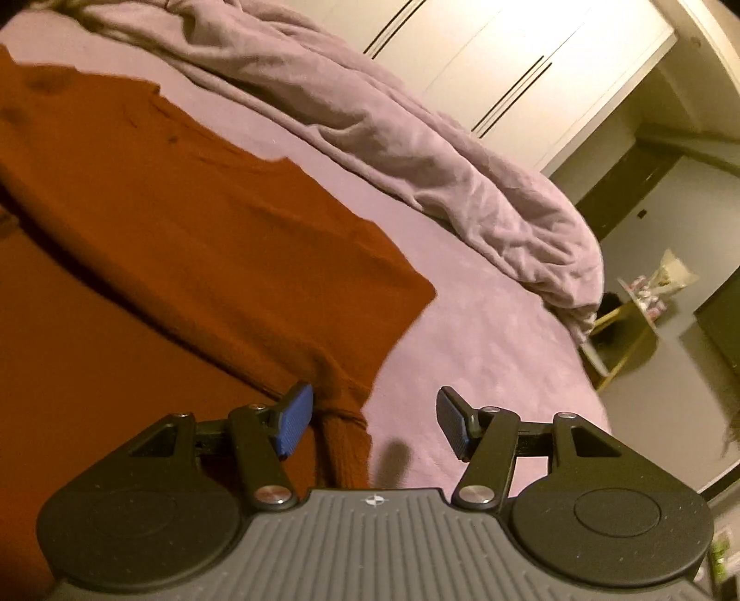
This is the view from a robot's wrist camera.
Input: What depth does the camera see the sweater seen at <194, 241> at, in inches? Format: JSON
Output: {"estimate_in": 6.3}
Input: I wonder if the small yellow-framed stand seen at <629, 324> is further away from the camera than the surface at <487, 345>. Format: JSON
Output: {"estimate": true}
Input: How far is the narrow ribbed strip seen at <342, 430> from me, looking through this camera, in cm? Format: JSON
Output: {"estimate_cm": 14.3}
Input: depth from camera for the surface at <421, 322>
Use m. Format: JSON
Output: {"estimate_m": 0.269}
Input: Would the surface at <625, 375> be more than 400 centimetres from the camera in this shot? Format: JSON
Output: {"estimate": false}
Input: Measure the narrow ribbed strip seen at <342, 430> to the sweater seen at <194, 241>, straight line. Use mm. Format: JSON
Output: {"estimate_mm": 121}
